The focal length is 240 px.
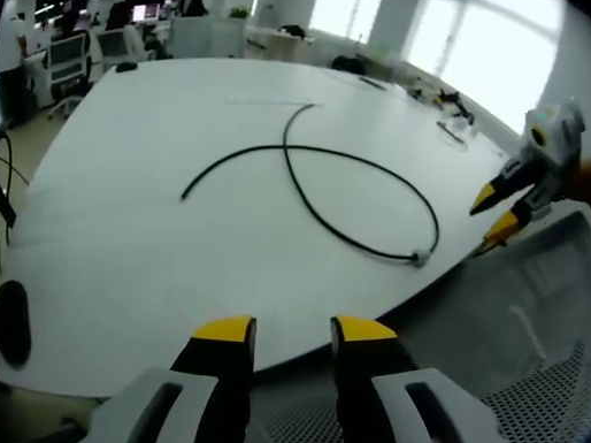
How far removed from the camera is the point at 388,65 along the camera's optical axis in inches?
77.13

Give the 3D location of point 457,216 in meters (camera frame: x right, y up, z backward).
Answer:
(0.348, 0.006, -0.442)

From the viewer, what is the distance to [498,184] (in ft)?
0.76

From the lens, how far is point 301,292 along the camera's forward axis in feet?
0.85

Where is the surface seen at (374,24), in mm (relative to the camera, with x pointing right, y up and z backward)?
(962, 2336, -2099)

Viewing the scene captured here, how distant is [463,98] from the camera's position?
1698 mm

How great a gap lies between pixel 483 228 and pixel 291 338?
0.51m

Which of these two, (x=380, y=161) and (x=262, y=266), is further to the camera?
(x=380, y=161)

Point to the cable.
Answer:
(353, 157)

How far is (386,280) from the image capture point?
0.973 feet

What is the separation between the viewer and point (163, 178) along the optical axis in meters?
0.32

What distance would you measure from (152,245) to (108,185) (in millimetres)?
145

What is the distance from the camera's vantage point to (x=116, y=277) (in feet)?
0.69

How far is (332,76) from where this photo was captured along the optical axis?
1056mm

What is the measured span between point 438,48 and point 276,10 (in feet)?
10.34

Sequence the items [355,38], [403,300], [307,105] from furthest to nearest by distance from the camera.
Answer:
1. [355,38]
2. [307,105]
3. [403,300]

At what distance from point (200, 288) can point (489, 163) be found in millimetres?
1230
